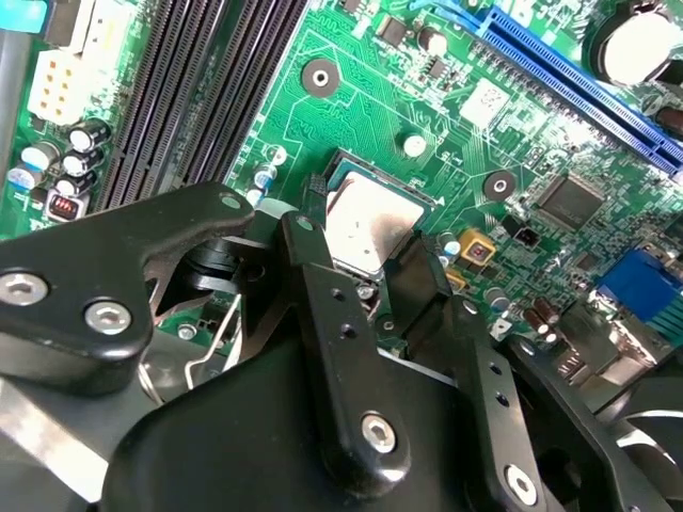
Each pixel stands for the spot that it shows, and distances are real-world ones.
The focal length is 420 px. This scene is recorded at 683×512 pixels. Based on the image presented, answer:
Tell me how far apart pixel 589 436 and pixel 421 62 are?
0.370 ft

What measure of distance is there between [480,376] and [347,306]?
0.107ft

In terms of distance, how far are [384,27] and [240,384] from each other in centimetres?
11.1

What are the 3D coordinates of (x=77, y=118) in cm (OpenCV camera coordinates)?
(-8.2, -4.2, 13.1)

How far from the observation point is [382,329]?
186 mm

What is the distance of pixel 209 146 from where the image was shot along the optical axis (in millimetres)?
138

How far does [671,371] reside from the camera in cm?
13.0

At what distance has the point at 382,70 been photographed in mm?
133

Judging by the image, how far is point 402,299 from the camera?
0.470 feet

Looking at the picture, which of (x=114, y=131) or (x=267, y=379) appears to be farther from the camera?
(x=114, y=131)

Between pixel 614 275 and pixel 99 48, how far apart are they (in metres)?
0.203

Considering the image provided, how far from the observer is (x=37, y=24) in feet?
0.341

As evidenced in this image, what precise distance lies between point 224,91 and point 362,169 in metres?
0.051

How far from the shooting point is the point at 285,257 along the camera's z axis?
0.102m

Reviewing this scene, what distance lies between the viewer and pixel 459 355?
0.334 ft

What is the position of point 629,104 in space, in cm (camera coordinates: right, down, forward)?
(9.8, -5.1, 14.2)

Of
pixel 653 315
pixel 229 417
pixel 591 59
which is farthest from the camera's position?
pixel 653 315

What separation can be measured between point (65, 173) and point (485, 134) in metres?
0.141

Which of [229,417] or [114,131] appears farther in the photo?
[114,131]

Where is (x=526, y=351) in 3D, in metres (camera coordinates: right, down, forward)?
(0.052, 0.027, 0.118)

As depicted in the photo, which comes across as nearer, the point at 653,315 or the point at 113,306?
the point at 113,306

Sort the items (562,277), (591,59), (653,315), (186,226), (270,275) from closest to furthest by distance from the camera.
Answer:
1. (186,226)
2. (270,275)
3. (591,59)
4. (653,315)
5. (562,277)

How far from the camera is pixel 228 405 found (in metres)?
0.064
